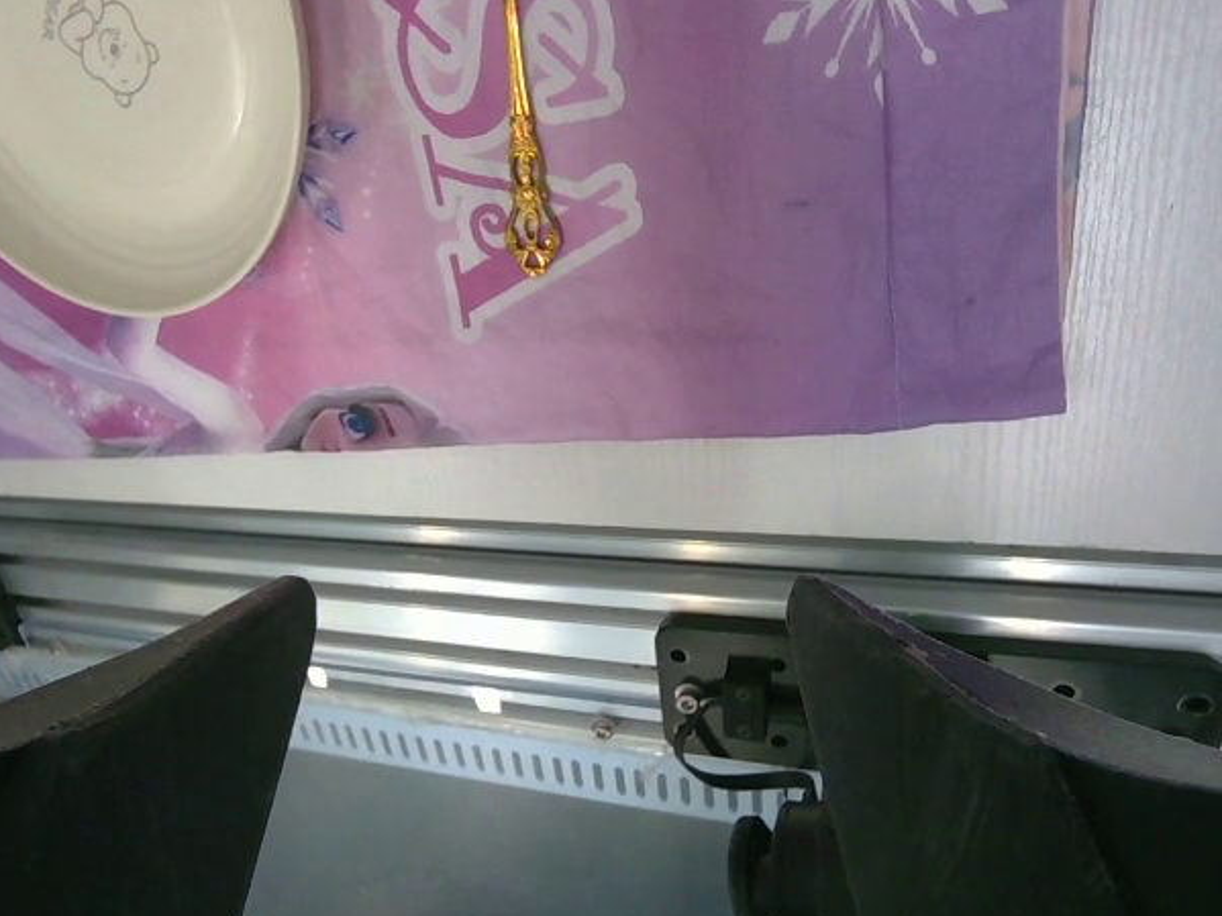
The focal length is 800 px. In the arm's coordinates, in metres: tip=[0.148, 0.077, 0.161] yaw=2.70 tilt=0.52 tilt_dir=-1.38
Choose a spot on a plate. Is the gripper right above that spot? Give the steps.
Plate: at (113, 143)
Spot straight below the gripper: (692, 353)
Gap right in the image: about -0.232 m
Gap up in the image: about 0.061 m
Image right, in the arm's axes = (cos(yaw), sin(yaw)) = (cos(2.70), sin(2.70)) = (-0.904, 0.427)
Image up, in the arm's axes = (-sin(yaw), cos(yaw)) = (-0.427, -0.904)
Move = gap right * image right + gap up * image up = -0.232 * (-0.904, 0.427) + 0.061 * (-0.427, -0.904) = (0.184, -0.154) m
Goal = tip + move = (0.148, 0.077) + (0.184, -0.154) = (0.332, -0.077) m
Distance to move = sqrt(0.184^2 + (-0.154)^2) = 0.240 m
Lined up (within 0.02 m)? 0.240 >= 0.02, so no
